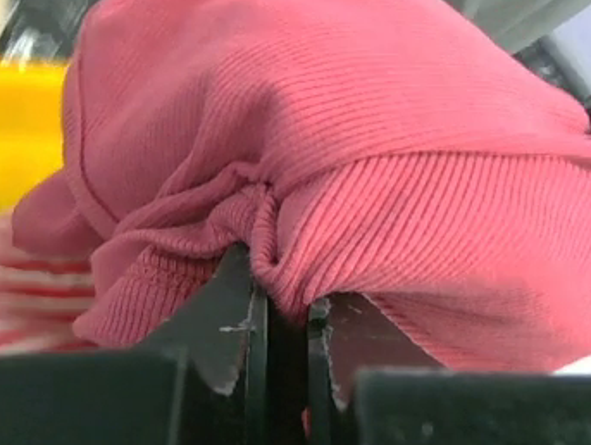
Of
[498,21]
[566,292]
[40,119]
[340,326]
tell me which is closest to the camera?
[340,326]

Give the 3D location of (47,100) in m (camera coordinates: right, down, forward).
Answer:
(-0.154, -0.076, 0.413)

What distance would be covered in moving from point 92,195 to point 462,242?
0.103 metres

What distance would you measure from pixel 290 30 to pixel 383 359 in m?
0.093

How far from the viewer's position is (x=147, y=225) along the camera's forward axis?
15.5cm

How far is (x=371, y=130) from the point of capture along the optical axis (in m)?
0.127

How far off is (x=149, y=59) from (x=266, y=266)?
0.275ft

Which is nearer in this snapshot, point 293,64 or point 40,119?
point 293,64

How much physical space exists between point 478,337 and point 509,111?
0.046 metres

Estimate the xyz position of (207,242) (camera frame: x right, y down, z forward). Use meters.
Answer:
(-0.018, 0.004, 0.142)

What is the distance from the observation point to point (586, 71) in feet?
2.503

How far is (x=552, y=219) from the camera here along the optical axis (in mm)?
133

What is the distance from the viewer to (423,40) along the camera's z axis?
0.478ft

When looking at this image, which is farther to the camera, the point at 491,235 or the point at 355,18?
the point at 355,18

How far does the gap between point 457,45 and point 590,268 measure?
0.183ft

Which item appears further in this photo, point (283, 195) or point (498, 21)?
point (498, 21)

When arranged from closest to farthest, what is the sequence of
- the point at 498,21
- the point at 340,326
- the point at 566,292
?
the point at 340,326 → the point at 566,292 → the point at 498,21

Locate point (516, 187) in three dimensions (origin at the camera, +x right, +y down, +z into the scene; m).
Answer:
(0.043, -0.007, 0.129)

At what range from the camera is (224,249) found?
0.424ft

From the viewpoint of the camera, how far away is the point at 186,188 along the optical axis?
0.153m

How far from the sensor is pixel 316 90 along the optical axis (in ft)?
0.445

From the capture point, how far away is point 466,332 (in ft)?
0.437

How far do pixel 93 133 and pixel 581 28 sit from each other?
79.5 centimetres
